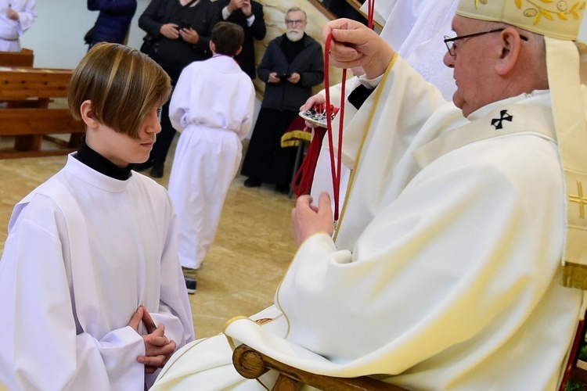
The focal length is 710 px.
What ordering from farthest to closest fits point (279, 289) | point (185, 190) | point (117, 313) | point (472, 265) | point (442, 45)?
point (185, 190)
point (442, 45)
point (117, 313)
point (279, 289)
point (472, 265)

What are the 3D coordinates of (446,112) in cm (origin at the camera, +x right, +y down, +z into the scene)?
(44, -24, 207)

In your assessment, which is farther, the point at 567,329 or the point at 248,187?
the point at 248,187

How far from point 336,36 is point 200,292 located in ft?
9.52

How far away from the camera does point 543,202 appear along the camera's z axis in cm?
144

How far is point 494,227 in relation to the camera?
1.42 meters

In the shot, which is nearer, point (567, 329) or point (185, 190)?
point (567, 329)

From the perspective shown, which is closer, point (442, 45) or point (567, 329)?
point (567, 329)

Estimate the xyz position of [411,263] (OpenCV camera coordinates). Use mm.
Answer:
(245, 141, 1481)

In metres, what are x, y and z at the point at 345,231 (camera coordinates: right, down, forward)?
(0.15, 0.11, 2.08)

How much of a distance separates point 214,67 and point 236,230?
64.0 inches

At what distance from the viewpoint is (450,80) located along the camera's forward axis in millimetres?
2990

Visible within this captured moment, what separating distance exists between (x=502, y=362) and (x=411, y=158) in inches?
25.7

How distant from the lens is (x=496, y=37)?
5.33 feet

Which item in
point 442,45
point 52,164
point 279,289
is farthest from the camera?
point 52,164

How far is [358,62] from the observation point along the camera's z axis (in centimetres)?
204

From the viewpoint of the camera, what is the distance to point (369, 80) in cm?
215

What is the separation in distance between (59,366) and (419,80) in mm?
1304

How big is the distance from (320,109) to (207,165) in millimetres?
2240

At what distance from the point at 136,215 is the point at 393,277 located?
890 millimetres

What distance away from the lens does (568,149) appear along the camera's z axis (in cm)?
149

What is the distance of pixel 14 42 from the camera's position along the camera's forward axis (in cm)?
764

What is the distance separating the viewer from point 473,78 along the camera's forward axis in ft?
5.49
